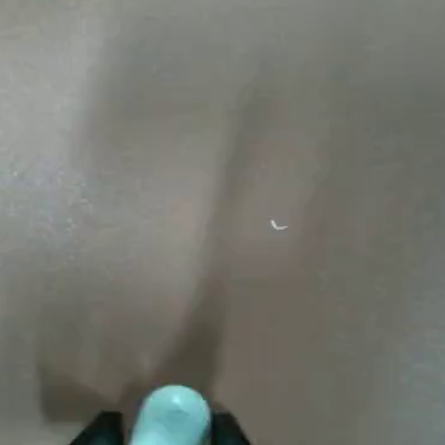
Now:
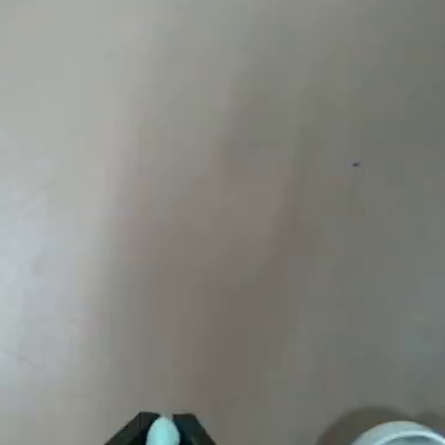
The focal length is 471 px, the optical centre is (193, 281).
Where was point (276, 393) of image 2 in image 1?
out of view
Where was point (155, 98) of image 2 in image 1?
out of view
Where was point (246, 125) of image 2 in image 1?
out of view
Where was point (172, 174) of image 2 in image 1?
out of view
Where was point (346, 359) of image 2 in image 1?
out of view
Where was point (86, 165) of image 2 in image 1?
out of view
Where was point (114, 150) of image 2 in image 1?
out of view
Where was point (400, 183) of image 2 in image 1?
out of view
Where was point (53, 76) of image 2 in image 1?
out of view
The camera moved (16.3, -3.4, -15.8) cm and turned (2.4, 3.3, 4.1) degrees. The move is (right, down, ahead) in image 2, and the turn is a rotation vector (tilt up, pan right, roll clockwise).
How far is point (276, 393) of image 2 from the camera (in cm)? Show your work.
Same point in image 1: out of view, so can't triangulate
Depth by eye ~ 31.6 cm
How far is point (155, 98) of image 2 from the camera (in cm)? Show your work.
Same point in image 1: out of view, so can't triangulate
Depth by eye ~ 27.8 cm
